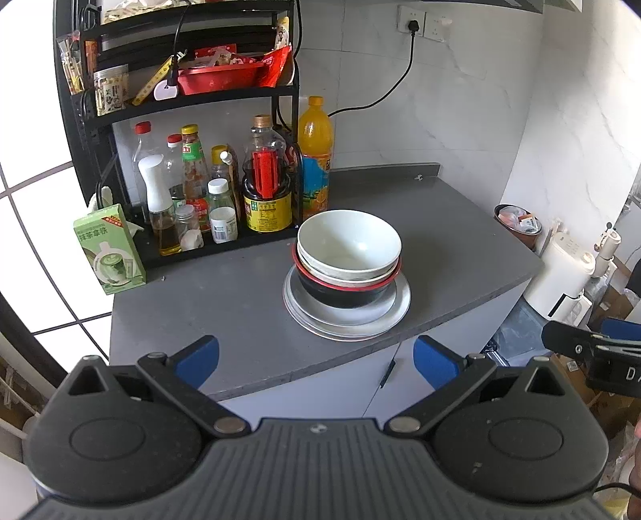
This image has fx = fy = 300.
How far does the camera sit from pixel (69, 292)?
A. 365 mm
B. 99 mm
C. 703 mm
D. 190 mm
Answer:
C
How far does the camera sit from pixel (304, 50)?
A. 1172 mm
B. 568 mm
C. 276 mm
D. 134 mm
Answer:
B
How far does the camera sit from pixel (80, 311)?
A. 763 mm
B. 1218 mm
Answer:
A
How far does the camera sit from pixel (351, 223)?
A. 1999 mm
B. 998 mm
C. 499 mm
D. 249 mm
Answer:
C
